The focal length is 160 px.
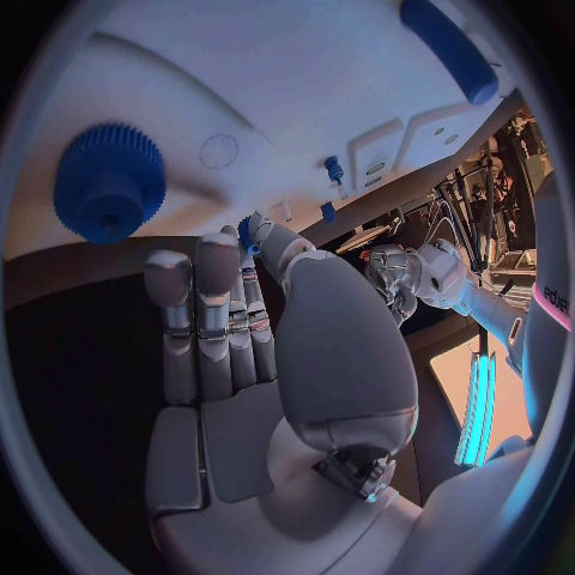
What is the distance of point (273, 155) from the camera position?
99 mm

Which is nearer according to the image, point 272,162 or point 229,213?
point 272,162

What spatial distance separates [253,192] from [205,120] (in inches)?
3.02

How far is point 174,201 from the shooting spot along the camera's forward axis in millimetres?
93

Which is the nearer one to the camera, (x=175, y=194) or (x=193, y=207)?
(x=175, y=194)

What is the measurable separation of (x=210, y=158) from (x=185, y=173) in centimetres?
1.7

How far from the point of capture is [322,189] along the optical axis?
0.591 feet

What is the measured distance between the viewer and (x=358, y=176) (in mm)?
159

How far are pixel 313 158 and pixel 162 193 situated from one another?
113mm

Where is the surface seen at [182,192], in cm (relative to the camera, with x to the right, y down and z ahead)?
(-6.7, -5.1, 9.0)

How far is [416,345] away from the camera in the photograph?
208.4cm

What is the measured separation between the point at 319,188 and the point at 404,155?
114 mm

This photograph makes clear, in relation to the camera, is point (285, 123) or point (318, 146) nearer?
point (285, 123)

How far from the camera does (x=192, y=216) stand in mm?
119

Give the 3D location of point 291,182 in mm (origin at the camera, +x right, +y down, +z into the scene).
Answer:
(8, -80, 142)

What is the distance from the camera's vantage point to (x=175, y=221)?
112 millimetres

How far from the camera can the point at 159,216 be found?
0.095m
